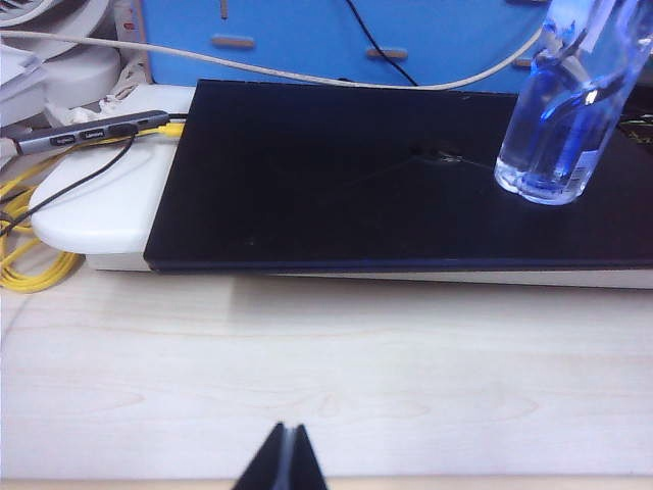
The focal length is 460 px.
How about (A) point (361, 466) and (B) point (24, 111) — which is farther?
(B) point (24, 111)

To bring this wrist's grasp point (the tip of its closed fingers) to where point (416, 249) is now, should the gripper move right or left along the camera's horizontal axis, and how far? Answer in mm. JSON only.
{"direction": "right", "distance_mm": 53}

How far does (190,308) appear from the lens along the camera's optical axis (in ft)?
1.033

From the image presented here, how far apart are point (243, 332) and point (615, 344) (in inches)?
9.91

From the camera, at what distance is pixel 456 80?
19.40 inches

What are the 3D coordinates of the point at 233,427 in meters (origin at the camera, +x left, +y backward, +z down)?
(0.055, -0.250, 0.097)

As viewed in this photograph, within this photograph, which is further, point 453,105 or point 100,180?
point 453,105

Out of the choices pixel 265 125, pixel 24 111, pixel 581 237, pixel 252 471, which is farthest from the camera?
pixel 24 111

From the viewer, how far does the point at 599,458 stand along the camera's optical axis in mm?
251

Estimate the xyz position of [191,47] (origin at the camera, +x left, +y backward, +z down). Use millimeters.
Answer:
(146, -473, -202)

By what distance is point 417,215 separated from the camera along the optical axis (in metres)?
0.272

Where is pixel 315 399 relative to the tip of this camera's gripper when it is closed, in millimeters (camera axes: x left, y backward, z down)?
(2, -172, 50)

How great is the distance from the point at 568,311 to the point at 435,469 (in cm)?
16.9

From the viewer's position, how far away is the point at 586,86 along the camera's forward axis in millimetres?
261

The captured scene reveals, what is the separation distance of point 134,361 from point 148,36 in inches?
13.46

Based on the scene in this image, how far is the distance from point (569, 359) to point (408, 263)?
148mm

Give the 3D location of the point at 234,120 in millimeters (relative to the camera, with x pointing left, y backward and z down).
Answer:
(78, -357, -96)

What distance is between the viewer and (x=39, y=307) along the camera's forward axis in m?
0.304

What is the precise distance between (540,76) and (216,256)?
8.38 inches

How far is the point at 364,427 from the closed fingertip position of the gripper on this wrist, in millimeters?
174

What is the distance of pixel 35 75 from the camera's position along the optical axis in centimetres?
47.3

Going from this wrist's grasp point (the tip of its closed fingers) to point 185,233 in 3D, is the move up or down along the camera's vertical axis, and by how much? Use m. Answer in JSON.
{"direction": "up", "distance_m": 0.045}

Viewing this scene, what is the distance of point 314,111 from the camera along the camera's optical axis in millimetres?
383

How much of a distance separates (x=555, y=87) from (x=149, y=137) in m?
0.295

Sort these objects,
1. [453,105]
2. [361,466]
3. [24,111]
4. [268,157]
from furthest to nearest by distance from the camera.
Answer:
[24,111] > [453,105] > [268,157] > [361,466]

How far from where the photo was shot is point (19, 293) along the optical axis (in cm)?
31.0

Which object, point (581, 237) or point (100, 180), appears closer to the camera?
point (581, 237)
